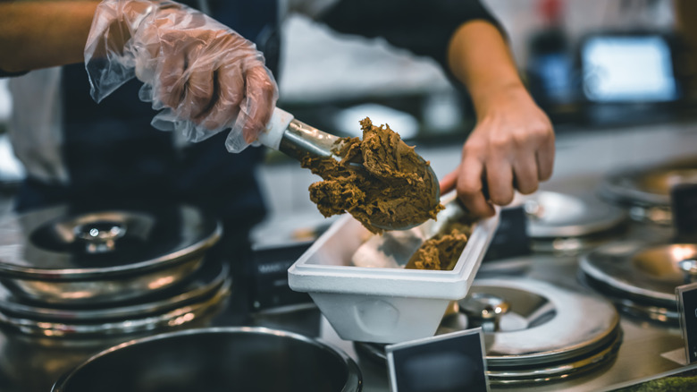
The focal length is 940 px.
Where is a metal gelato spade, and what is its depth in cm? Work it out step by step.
Location: (323, 147)
Endpoints: (268, 123), (436, 204)
Size in pixels = sqrt((436 - 268)^2 + (204 - 123)^2) = 187 px
Actual size: about 14.4 cm
Distance = focal length * actual size / size in pixels = 940 * 14.4 / 187 = 72.4 cm
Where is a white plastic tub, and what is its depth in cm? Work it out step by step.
Location: (382, 286)
Endpoints: (291, 288), (470, 283)
Size in pixels = sqrt((470 - 291)^2 + (288 - 283)^2) = 179 px
Actual size: about 13.2 cm
Distance = focal length * actual size / size in pixels = 940 * 13.2 / 179 = 69.3 cm
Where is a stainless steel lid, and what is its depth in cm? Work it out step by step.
Location: (533, 328)
Endpoints: (354, 345), (619, 334)
Size in pixels = sqrt((619 - 354)^2 + (345 - 334)^2) = 265 px
Actual size: about 21.0 cm
Distance = focal length * actual size / size in pixels = 940 * 21.0 / 265 = 74.5 cm
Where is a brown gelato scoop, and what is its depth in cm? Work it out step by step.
Location: (375, 182)
Endpoints: (302, 162), (438, 196)
Size in pixels = sqrt((438 - 302)^2 + (196 - 162)^2) = 140 px
Actual size: about 10.9 cm
Distance = focal length * actual size / size in pixels = 940 * 10.9 / 140 = 73.2 cm
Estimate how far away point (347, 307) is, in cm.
70.2
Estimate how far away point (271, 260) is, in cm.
83.6
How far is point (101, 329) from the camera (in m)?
0.803
